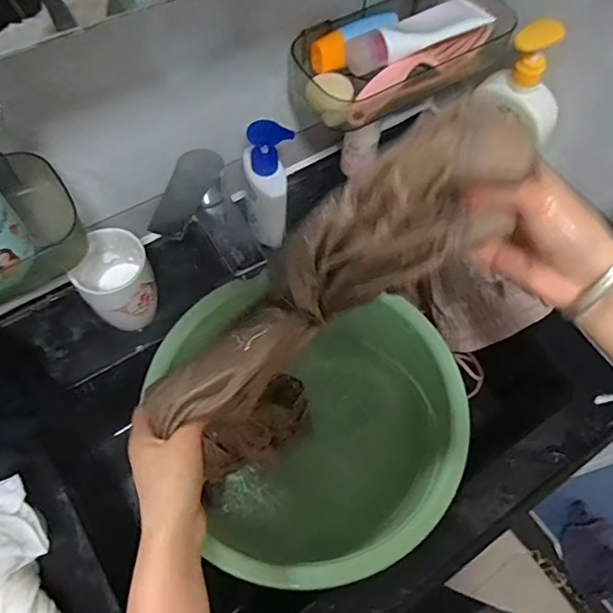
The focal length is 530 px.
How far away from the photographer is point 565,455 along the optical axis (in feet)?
1.885

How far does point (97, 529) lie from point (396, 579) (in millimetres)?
301

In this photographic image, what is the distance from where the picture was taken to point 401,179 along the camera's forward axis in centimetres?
34.1

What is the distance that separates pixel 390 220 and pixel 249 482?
1.336 ft

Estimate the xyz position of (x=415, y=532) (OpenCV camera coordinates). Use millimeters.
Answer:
(108, 223, 523)

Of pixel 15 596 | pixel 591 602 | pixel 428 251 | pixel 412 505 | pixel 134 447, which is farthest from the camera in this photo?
pixel 591 602

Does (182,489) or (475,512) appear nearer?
(182,489)

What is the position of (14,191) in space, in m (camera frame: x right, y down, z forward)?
(-0.270, -0.106, 0.490)

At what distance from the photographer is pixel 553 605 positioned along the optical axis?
4.148 feet

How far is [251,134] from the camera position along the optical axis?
54.5 cm

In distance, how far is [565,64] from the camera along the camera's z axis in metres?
0.575

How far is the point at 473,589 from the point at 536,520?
245 mm

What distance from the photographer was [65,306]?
61.8 cm

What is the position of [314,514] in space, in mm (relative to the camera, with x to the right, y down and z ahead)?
(10, 241, 612)

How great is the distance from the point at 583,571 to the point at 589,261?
4.209 feet

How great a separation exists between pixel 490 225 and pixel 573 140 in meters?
0.362

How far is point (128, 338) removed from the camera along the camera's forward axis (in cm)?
62.2

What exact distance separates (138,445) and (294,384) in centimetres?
24.9

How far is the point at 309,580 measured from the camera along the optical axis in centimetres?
49.0

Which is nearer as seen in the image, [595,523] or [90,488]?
[90,488]

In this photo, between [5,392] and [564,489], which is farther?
[564,489]

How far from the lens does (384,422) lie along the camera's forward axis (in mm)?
666

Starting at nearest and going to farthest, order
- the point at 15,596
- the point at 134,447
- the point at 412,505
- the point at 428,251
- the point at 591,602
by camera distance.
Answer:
1. the point at 428,251
2. the point at 134,447
3. the point at 15,596
4. the point at 412,505
5. the point at 591,602
